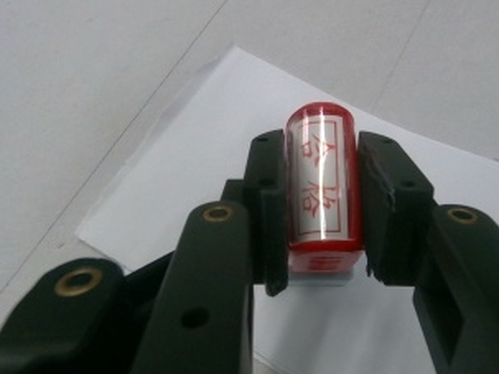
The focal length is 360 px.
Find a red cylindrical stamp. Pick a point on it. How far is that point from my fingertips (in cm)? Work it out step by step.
Where the fingertips would meet: at (312, 180), depth ≈ 10.8 cm
Red cylindrical stamp: at (323, 219), depth ≈ 10.0 cm
Forward = object depth - fingertip depth = 10.0 - 10.8 = -0.8 cm
Right of the fingertips ≈ 0.3 cm
Down from the fingertips ≈ 1.1 cm
Total distance = √(forward² + right² + down²) = √((-0.8)² + 0.3² + 1.1²) = 1.4 cm
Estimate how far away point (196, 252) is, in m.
0.07
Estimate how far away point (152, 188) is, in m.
0.14
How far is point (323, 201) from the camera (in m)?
0.10
